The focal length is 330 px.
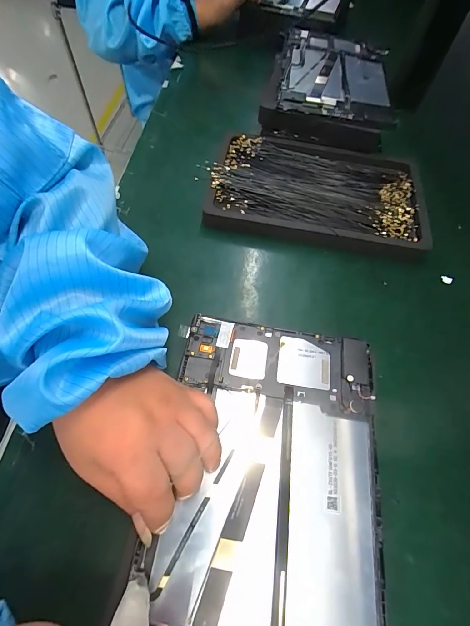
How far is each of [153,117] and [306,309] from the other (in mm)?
361

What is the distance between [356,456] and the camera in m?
0.230

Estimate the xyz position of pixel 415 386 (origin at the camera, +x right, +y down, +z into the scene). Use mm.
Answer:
(159, 65, 287)

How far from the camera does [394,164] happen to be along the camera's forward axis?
41.5cm

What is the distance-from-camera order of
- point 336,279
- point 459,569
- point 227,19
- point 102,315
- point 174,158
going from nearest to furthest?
point 102,315, point 459,569, point 336,279, point 174,158, point 227,19

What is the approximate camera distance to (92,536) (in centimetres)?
22.5

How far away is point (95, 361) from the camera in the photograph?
185mm

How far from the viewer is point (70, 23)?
1.108 meters

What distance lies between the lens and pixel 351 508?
213 mm

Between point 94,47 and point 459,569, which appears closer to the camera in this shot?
point 459,569

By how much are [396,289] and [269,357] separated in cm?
16.5

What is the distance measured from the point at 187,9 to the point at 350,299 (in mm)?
586

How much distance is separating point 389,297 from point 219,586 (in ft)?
0.916

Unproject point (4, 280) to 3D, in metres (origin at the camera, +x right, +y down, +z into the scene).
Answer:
(-0.156, -0.022, 0.221)

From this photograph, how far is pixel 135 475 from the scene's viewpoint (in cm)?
17.6

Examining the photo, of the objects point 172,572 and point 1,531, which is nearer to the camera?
point 172,572

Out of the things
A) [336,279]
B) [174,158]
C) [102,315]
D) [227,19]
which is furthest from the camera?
[227,19]

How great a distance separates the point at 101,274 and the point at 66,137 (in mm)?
113

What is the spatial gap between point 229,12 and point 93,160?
1.642 ft

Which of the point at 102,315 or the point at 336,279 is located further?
the point at 336,279

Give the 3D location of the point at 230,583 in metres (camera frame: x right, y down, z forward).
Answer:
(-0.003, 0.159, 0.191)

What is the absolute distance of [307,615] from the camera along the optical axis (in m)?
0.186

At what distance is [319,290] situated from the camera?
33.2 centimetres
